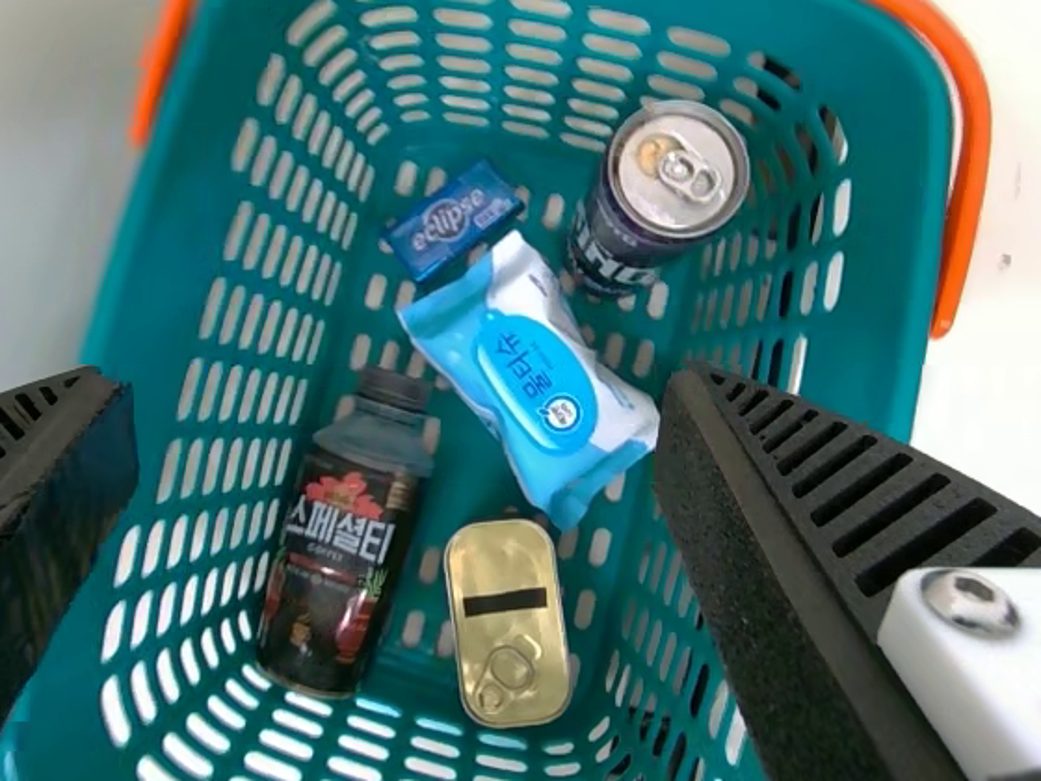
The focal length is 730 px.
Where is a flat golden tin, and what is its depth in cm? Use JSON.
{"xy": [508, 623], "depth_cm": 36.5}
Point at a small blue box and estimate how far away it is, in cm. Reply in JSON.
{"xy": [452, 222], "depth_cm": 41.3}
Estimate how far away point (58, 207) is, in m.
0.347
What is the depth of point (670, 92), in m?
0.337
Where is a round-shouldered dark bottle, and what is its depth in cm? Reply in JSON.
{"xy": [344, 540], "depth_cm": 35.5}
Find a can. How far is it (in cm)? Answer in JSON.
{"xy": [658, 198], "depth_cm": 28.1}
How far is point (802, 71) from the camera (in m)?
0.284
